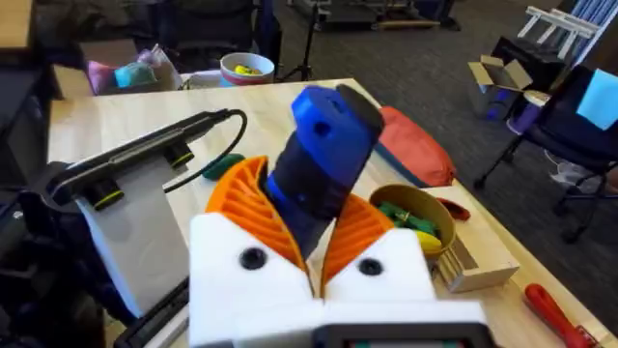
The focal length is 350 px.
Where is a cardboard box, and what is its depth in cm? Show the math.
Position in the image: (500, 81)
Edges: (468, 87), (525, 87)
Apparent span = 525 − 468 = 57 px
True span ≈ 50.0 cm
Distance from the camera = focal length × true span / apparent span = 350 × 50.0 / 57 = 307.0 cm
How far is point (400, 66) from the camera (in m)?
3.543
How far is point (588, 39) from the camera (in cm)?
291.4
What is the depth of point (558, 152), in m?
1.958
